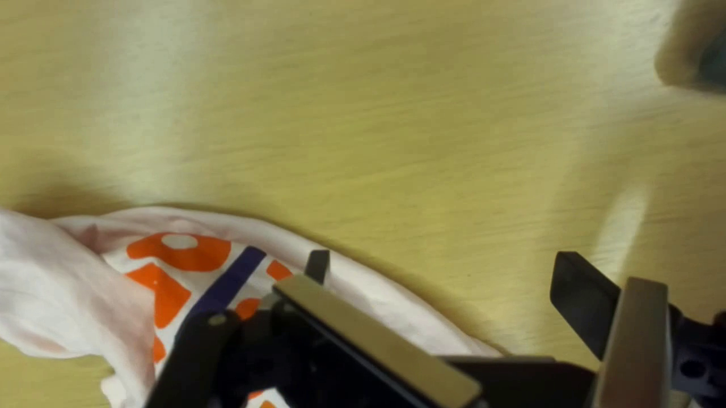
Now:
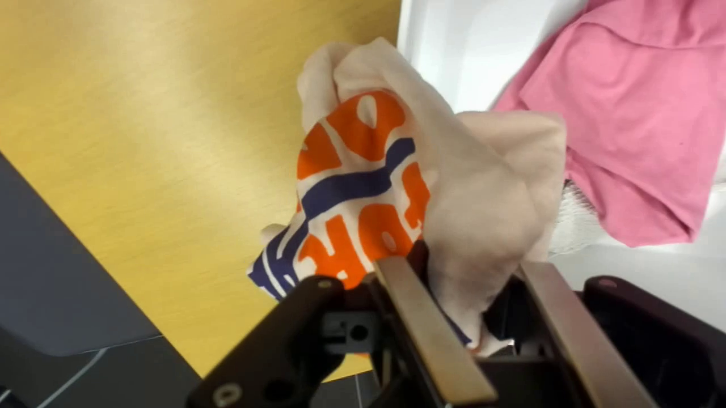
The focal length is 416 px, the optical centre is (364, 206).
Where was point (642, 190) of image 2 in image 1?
out of view
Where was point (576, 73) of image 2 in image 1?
out of view
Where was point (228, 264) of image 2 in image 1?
out of view
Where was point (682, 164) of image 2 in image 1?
out of view
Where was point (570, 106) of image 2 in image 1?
out of view
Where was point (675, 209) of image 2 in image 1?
out of view
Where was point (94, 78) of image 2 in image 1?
[168, 148]
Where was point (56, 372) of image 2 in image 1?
out of view
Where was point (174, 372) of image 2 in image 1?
out of view
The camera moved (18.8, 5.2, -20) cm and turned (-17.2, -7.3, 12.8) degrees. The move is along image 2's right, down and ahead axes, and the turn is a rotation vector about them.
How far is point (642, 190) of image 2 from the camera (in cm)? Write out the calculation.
Same point in image 1: out of view, so can't triangulate
Depth: about 35.2 cm
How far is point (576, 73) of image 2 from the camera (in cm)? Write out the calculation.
Same point in image 1: out of view, so can't triangulate
Depth: about 33.9 cm
